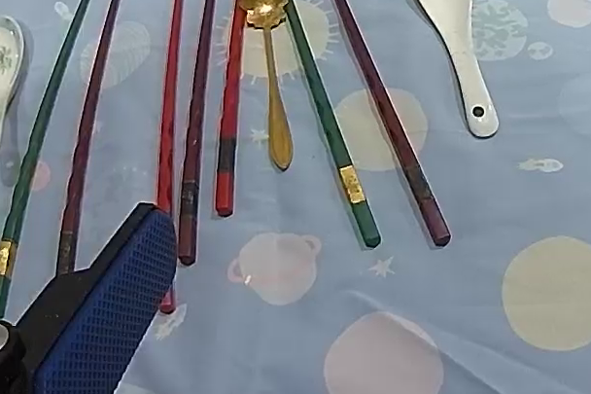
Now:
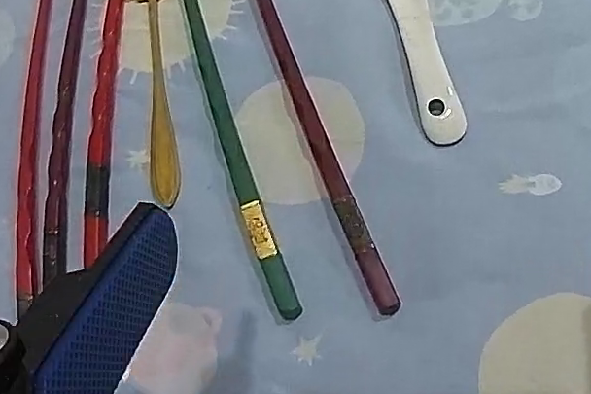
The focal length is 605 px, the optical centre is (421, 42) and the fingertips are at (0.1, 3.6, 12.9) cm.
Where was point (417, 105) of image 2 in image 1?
[465, 110]
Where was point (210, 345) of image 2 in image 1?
[311, 262]
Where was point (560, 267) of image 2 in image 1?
[560, 219]
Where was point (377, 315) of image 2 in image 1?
[433, 245]
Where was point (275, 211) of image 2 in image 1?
[363, 174]
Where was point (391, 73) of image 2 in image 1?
[446, 88]
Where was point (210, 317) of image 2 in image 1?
[312, 242]
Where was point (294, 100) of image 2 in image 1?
[376, 102]
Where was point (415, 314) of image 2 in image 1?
[460, 246]
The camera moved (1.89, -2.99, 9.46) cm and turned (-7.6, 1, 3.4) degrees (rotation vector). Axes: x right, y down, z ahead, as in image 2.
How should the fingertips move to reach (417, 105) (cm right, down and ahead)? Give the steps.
In image 1: (465, 110)
Lens distortion: small
Corrected for the turn = (465, 110) rotated by (7.6, -1, -3.4) degrees = (456, 27)
Disparity in y = 27 - 105 = -78 px
Pixels from centre = 27 - 42 = -15 px
Depth = (focal length * move down - pixels from centre * move ahead) / disparity = (605 * (-2.99) - (-15) * 9.46) / (-78) = (-1808.95 - (-141.9)) / (-78) = -1667.05 / (-78) = 21.4 cm
Right of the camera = (x - centre x) * depth / focal length = (417 - 421) * 21.4 / 605 = -0.1 cm
Down from the camera = (y - centre y) * depth / focal length = (105 - 42) * 21.4 / 605 = 2.2 cm
From the fingertips = (right, down, depth) - fingertips = (-0.1, 2.2, 21.4) - (0.1, 3.6, 12.9) = (-0.2, -1.4, 8.5) cm
Is that point where the fingertips would close? no
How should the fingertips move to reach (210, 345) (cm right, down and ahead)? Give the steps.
In image 1: (311, 262)
Lens distortion: too large to triangulate
Depth by eye: about 16.4 cm
Right of the camera: about -6.6 cm
Down from the camera: about 9.5 cm
From the fingertips = (right, down, depth) - fingertips = (-6.6, 9.5, 16.4) - (0.1, 3.6, 12.9) = (-6.7, 5.9, 3.5) cm
Is that point where the fingertips would close? no
